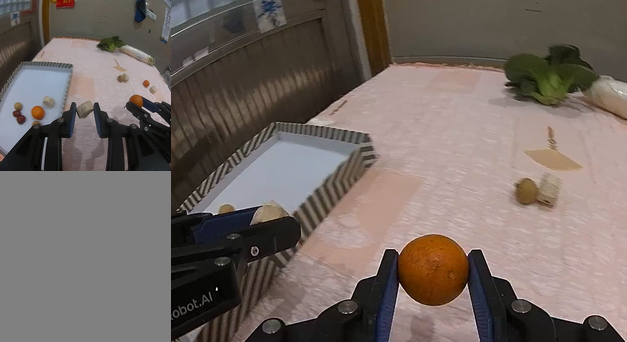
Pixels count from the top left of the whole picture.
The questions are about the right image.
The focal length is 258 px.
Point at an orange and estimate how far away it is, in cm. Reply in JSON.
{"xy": [433, 270], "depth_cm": 10.5}
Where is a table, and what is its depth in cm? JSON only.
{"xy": [468, 146], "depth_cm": 32.8}
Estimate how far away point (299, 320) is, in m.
0.175
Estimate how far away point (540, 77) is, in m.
0.381
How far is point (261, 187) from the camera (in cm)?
30.8
